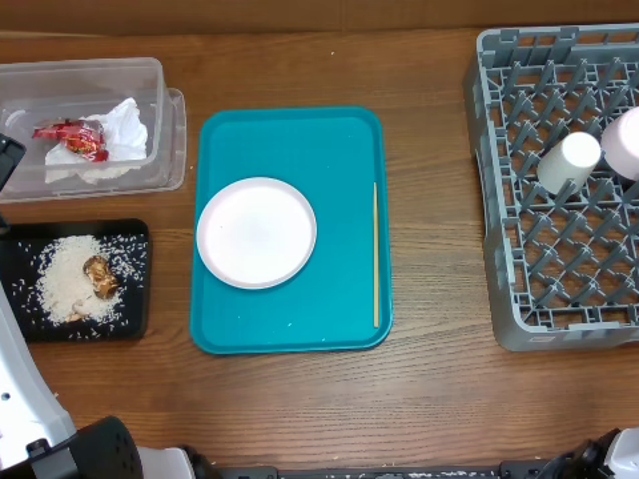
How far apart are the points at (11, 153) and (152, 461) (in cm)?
33.3
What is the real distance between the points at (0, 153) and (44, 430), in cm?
31.2
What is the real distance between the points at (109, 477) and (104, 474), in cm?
0.8
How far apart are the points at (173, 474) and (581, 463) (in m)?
0.461
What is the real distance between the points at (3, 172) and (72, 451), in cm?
32.0
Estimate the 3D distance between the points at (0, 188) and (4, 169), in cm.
1.8
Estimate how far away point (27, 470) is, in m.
0.438
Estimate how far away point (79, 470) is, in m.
0.379
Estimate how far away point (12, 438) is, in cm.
37.9
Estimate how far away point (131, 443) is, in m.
0.486
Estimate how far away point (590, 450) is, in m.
0.704
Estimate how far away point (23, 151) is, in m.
0.605
